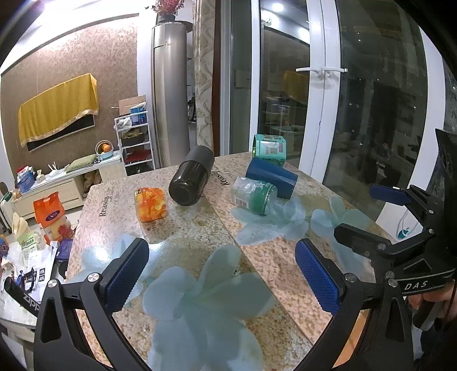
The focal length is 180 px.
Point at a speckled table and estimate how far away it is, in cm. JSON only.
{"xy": [200, 243], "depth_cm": 28.8}
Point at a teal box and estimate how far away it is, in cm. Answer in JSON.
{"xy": [269, 149], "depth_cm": 47.4}
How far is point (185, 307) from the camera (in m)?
0.188
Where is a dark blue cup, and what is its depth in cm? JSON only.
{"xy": [271, 177], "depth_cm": 38.1}
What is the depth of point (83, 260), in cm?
22.2
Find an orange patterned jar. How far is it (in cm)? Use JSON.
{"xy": [150, 204], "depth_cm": 29.8}
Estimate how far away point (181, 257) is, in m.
0.260
